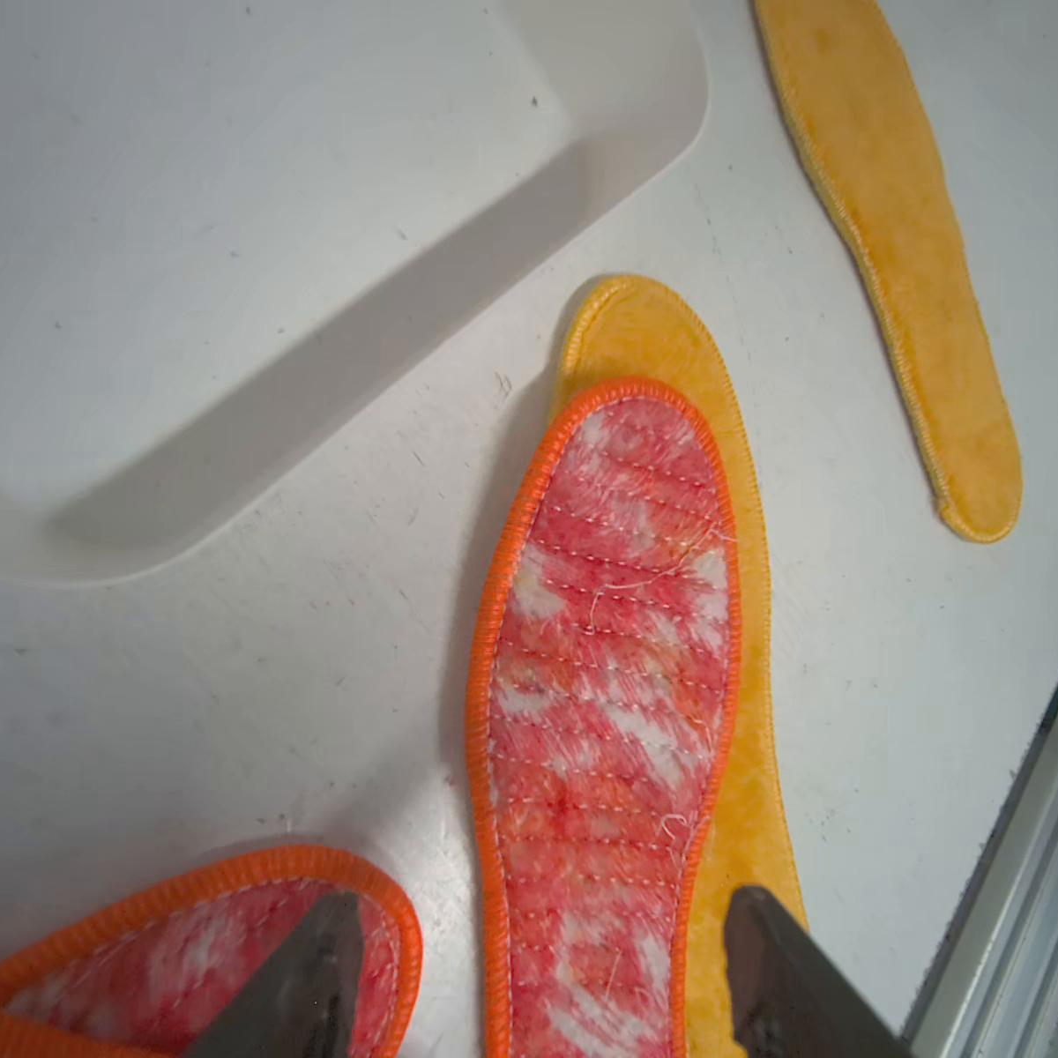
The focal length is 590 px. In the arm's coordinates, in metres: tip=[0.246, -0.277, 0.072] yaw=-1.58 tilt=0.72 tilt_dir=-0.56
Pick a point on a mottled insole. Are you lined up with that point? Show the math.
Mottled insole: at (607, 688)
Where the gripper would land if lowered vertically: (412, 806)
Offset right in the picture ≈ 0.050 m
Offset up in the picture ≈ 0.026 m
Picture right, in the arm's axes = (cos(yaw), sin(yaw)) = (cos(-1.58), sin(-1.58)) = (-0.009, -1.000)
Picture up, in the arm's axes = (-sin(yaw), cos(yaw)) = (1.000, -0.009)
Move = offset right · picture right + offset up · picture up = 0.050 · (-0.009, -1.000) + 0.026 · (1.000, -0.009) = (0.026, -0.050) m
Goal = tip + move = (0.246, -0.277) + (0.026, -0.050) = (0.272, -0.327) m
Distance to move = √(0.026² + (-0.050)²) = 0.056 m
Lined up (within 0.02 m)? 0.056 ≥ 0.02, so no
